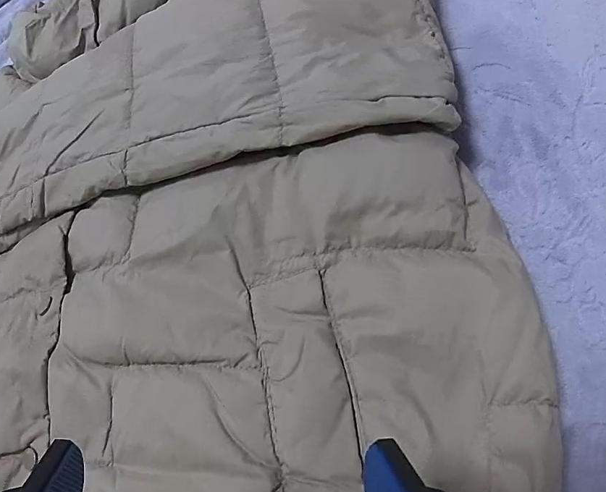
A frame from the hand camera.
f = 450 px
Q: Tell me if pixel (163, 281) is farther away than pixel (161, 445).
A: yes
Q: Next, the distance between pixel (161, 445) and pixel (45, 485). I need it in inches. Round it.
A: 5
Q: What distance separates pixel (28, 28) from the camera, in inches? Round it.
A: 14
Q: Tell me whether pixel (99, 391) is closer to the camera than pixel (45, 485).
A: no
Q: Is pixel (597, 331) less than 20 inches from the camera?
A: yes
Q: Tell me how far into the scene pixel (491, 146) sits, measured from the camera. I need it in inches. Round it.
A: 9
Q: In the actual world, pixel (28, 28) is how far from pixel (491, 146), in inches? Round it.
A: 17
